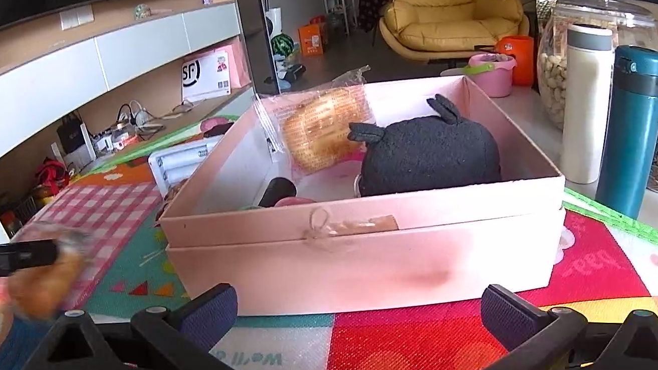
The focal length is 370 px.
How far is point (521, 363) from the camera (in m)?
0.065
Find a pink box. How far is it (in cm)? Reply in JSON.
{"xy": [363, 259], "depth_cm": 16.8}
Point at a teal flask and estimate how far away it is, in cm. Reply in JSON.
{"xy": [631, 129], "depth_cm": 30.9}
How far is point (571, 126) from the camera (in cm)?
45.0
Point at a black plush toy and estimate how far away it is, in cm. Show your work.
Location: (428, 155)
Edges: (365, 150), (492, 135)
Apparent size = √((492 - 365)² + (150 - 135)²) = 128 px
True size ≈ 7.4 cm
Depth = focal length · true size / apparent size = 370 · 7.4 / 128 = 21.4 cm
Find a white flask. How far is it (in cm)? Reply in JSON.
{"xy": [587, 101], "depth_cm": 41.1}
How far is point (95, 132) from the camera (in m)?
1.260
